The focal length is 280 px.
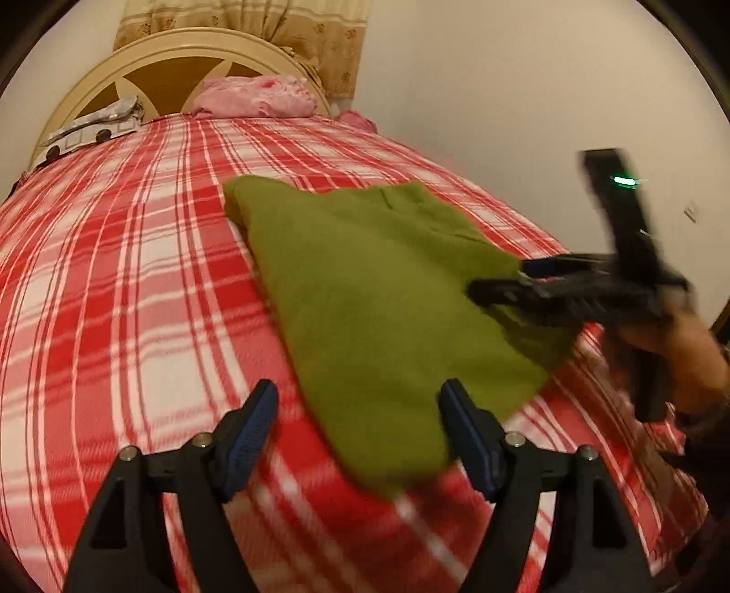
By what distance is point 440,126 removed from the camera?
4.746 ft

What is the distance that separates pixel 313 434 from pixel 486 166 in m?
1.618

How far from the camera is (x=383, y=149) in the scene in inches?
28.28

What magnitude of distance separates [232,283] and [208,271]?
0.095 feet

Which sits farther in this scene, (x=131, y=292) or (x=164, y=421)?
(x=131, y=292)

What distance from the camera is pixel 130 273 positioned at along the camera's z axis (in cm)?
19.0

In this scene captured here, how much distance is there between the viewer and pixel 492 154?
1214 millimetres

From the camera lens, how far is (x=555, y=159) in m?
0.911

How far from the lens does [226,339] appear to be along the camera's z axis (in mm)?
170

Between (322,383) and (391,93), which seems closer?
(322,383)

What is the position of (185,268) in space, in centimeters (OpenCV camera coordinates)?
(-15.2, -3.8, 21.0)

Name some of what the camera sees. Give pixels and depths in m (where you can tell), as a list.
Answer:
- green sweater [378, 292]
- headboard [150, 59]
- red plaid bedspread [127, 292]: 0.174 m

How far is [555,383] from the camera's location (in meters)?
0.196

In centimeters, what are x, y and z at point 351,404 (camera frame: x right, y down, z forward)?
(-0.3, 4.7, 13.6)

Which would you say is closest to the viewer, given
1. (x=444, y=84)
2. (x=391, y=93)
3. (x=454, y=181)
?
(x=454, y=181)

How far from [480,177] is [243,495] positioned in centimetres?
168.5

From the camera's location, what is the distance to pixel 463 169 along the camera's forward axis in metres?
1.427

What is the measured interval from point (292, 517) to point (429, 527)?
70 millimetres
